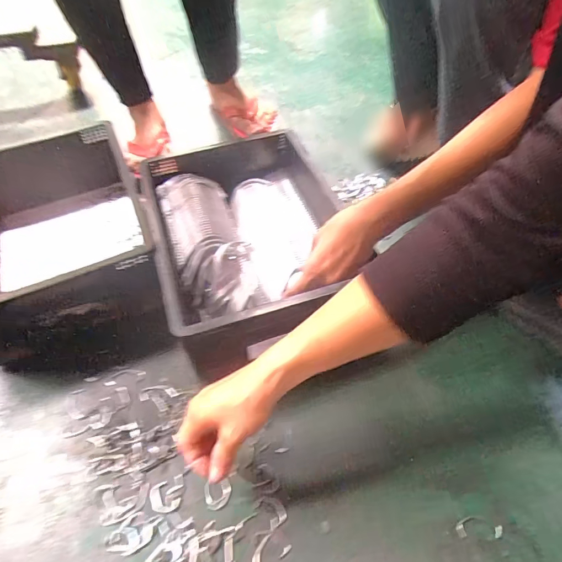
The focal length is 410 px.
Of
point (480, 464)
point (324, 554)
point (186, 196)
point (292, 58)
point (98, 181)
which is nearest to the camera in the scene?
point (324, 554)

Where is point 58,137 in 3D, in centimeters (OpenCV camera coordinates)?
(-34.2, -22.1, 62.3)

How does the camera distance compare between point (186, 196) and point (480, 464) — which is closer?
point (480, 464)

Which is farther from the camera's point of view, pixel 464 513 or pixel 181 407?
pixel 181 407

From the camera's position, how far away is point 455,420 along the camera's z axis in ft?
1.532

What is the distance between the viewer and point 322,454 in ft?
1.462

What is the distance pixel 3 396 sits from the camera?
495 millimetres

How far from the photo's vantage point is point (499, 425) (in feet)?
1.505

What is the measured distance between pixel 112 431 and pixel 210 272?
0.217 meters

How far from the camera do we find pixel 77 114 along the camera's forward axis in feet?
3.020

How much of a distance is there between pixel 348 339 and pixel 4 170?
23.94 inches

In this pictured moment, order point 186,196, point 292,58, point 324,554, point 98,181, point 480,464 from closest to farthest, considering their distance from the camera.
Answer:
point 324,554 < point 480,464 < point 186,196 < point 98,181 < point 292,58

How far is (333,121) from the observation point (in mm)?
873

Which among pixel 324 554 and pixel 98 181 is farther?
pixel 98 181

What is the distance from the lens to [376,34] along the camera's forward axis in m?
1.053

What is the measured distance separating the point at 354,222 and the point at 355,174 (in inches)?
13.72

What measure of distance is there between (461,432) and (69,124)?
0.979 metres

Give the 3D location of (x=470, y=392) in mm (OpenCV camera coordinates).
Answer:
(226, 133, 484)

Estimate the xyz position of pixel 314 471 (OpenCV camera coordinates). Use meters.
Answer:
(0.036, 0.204, 0.434)

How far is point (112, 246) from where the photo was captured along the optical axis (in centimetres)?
63.2

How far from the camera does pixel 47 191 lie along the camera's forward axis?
673 millimetres

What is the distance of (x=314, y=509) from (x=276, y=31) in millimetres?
1173

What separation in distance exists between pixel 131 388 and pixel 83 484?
0.362 feet
